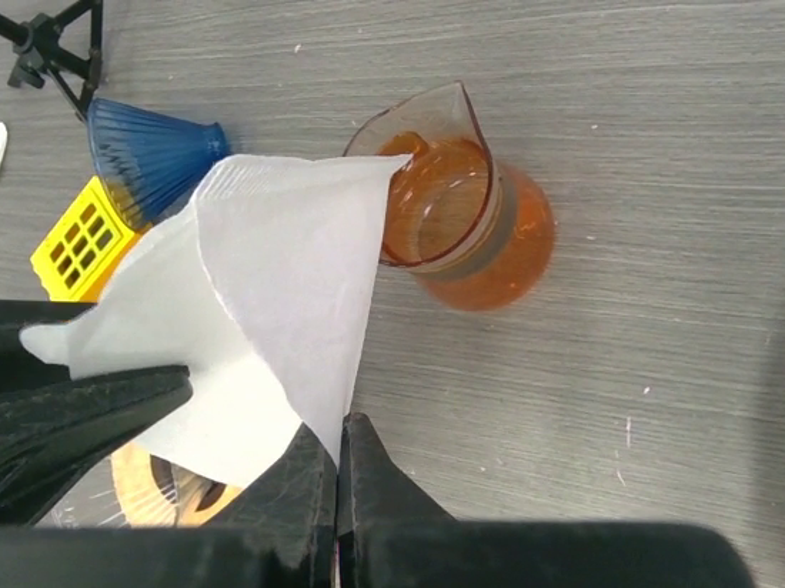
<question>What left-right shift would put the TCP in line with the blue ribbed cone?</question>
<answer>left by 13 cm</answer>
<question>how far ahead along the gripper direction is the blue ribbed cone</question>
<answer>about 30 cm</answer>
